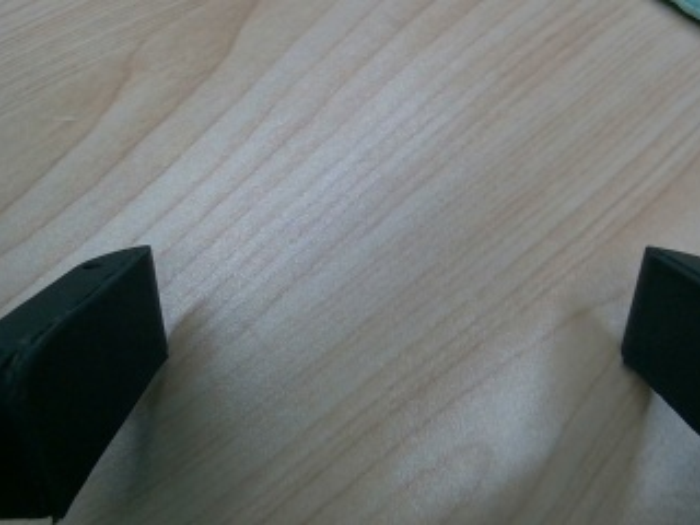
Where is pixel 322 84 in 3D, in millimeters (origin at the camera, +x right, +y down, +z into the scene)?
(-7, -46, 122)

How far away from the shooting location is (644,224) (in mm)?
105

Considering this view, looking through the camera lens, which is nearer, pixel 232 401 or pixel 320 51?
pixel 232 401

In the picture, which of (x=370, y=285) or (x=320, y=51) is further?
(x=320, y=51)

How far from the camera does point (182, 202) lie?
108 millimetres

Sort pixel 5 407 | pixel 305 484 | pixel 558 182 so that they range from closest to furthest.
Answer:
pixel 5 407 < pixel 305 484 < pixel 558 182

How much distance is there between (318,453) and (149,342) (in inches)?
1.41

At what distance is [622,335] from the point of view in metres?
0.10

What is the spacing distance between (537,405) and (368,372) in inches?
1.28

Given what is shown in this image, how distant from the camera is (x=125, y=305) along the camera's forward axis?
74 millimetres

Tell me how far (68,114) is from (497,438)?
0.12 m

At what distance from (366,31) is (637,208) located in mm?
83

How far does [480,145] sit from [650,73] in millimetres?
53

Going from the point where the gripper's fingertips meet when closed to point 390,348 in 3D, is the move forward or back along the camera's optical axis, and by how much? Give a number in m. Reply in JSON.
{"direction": "back", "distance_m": 0.018}

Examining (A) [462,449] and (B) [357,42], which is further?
(B) [357,42]

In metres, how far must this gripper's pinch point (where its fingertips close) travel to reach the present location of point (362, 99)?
0.05

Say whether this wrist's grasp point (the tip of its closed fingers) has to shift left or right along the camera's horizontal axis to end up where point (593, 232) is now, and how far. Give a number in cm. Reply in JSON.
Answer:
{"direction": "right", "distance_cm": 4.3}

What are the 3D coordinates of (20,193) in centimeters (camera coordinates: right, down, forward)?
(-7.7, -1.6, 11.0)

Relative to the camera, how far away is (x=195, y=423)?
0.09 m

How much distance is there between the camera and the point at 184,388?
91mm

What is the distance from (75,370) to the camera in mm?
63

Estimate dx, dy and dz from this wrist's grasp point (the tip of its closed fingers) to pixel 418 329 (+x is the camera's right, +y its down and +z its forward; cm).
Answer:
(0.3, 0.7, -1.7)

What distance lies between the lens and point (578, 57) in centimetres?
12.6

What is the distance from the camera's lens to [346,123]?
0.12 m

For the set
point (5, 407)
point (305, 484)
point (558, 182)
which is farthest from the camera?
point (558, 182)

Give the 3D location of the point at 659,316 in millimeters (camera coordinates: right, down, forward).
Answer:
(49, 9, 75)

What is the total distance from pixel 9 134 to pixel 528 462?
0.14 meters
